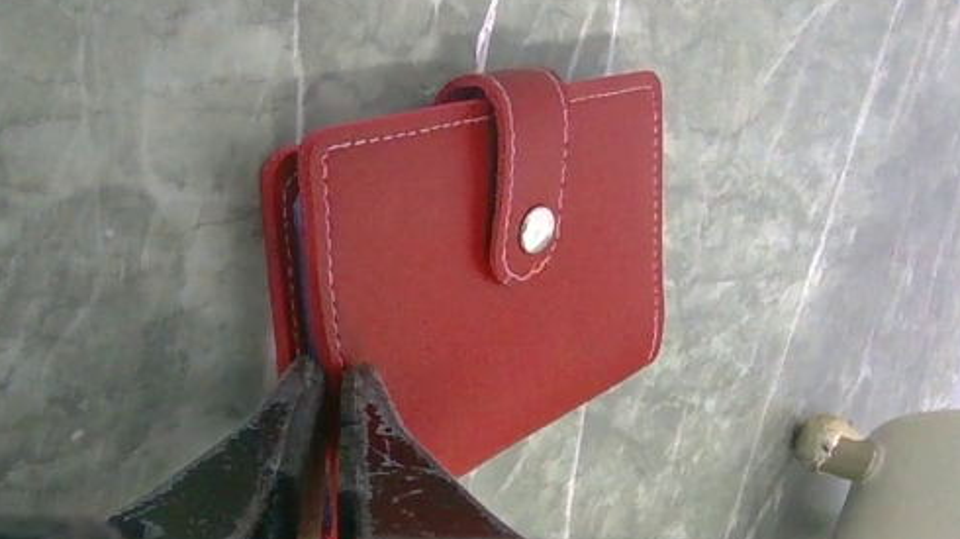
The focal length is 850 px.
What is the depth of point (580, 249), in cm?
18.1
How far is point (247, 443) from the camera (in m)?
0.103
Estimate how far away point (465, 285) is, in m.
0.158
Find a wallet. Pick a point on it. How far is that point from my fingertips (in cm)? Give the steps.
Where the fingertips would meet: at (335, 375), depth ≈ 14.9 cm
Wallet: at (461, 212), depth ≈ 15.4 cm
Ahead = object depth - fingertip depth = 15.4 - 14.9 = 0.5 cm
Right of the fingertips ≈ 2.3 cm
Down from the fingertips ≈ -2.9 cm
Total distance = sqrt(ahead^2 + right^2 + down^2) = sqrt(0.5^2 + 2.3^2 + (-2.9)^2) = 3.7 cm
